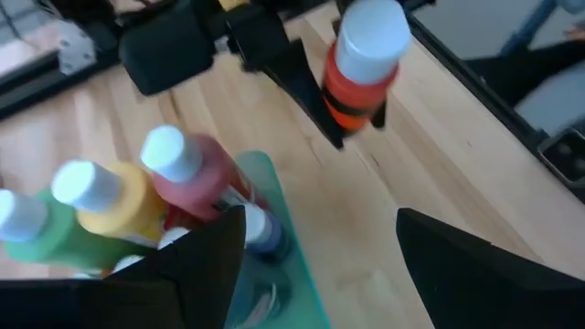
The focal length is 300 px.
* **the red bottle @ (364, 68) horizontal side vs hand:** Right.
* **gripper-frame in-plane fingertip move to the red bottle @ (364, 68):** Right 0.7 inches and up 2.1 inches.
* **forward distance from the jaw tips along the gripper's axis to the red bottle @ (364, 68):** 1.0 inches.
